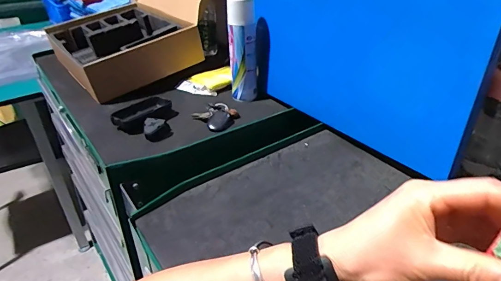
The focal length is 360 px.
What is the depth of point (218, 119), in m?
0.628
